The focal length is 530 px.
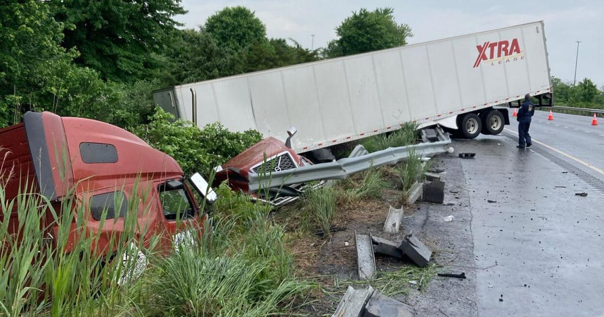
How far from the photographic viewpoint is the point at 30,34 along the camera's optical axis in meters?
13.6

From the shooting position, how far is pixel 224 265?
3.87 meters

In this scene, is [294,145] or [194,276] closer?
[194,276]

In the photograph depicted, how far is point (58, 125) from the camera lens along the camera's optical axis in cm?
529

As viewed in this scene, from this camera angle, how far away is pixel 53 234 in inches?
167

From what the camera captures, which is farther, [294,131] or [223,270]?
[294,131]

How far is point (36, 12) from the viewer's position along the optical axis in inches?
537

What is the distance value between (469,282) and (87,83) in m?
13.0

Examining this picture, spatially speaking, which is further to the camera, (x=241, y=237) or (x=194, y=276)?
(x=241, y=237)

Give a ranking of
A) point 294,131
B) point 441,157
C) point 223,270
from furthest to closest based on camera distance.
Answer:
1. point 441,157
2. point 294,131
3. point 223,270

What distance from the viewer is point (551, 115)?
34781 mm

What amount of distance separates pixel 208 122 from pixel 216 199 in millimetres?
8862

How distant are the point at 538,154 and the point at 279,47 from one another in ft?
110

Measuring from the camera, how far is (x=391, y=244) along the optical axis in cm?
562

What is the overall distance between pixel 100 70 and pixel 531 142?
940 inches

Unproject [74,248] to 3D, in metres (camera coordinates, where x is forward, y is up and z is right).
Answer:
(3.04, -0.52, -1.31)

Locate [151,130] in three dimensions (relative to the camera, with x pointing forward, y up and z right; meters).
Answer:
(10.38, 0.56, -2.95)

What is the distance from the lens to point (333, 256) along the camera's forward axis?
18.9 feet

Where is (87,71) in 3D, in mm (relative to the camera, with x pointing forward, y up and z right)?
(15336, 2516, -6206)

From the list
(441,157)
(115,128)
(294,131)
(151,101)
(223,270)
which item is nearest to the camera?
(223,270)

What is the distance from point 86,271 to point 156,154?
11.0 feet

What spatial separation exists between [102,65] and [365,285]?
30.3 m

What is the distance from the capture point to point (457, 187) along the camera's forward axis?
407 inches
